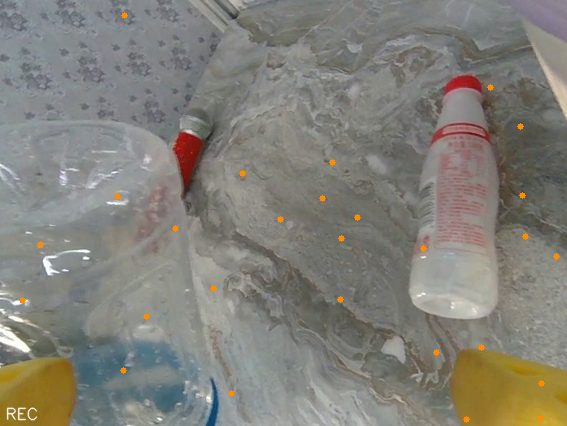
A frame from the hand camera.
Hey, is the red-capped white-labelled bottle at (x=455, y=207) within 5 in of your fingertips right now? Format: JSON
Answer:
{"estimate": false}
